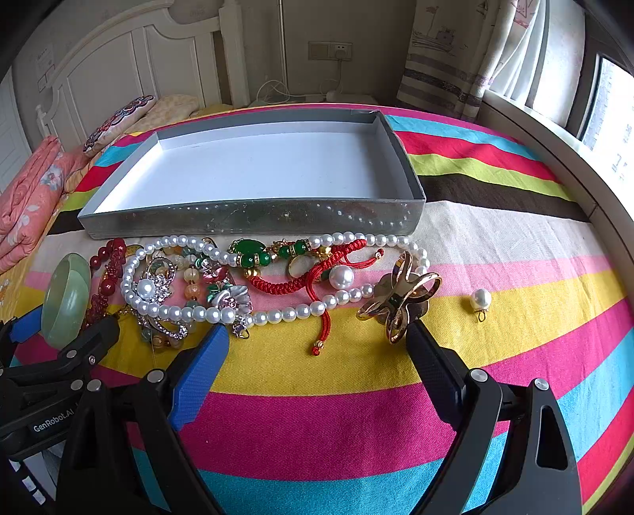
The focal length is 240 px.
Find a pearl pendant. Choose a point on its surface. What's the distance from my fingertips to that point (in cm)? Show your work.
Where the fingertips would meet: pixel (320, 329), depth ≈ 12.9 cm
Pearl pendant: pixel (342, 276), depth ≈ 12.7 cm
Forward = object depth - fingertip depth = 12.7 - 12.9 = -0.2 cm
Right of the fingertips ≈ 1.1 cm
Down from the fingertips ≈ -2.9 cm
Straight-line distance = √(forward² + right² + down²) = √((-0.2)² + 1.1² + (-2.9)²) = 3.1 cm
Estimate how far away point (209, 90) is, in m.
0.785
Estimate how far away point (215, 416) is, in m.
0.092
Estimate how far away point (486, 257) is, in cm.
14.6
